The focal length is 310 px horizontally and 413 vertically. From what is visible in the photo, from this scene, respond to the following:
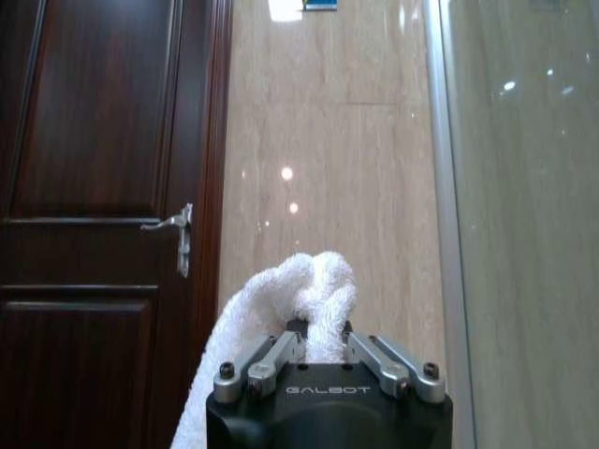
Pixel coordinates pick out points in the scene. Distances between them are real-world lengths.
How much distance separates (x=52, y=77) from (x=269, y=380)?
110.8 centimetres

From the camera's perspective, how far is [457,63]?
72.3cm

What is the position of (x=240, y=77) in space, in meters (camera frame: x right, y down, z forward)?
(-0.158, -0.287, 0.762)

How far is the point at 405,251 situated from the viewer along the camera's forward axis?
0.676 meters

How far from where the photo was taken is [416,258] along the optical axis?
0.673 m

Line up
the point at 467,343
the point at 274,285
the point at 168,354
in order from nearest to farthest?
the point at 274,285 < the point at 467,343 < the point at 168,354

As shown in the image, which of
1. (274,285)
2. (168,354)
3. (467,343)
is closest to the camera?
(274,285)

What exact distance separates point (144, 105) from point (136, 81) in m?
0.066

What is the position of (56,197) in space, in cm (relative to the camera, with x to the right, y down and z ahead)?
(-67.1, -6.4, 81.7)

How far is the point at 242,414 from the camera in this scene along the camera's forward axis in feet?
0.381

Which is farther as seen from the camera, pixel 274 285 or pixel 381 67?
pixel 381 67

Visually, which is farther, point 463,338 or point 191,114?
point 191,114

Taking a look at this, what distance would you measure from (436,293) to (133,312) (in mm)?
729

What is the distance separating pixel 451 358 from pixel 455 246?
173 millimetres

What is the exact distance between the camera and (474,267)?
62.2 centimetres

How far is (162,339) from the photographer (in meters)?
0.747

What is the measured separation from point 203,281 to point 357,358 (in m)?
0.551

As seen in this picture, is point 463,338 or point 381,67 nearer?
point 463,338

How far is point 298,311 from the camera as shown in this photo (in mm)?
195

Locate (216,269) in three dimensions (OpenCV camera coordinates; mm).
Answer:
(-188, 67, 661)

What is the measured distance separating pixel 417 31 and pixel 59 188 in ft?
3.312

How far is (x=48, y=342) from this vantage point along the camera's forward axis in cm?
75.4

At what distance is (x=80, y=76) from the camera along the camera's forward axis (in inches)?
34.63
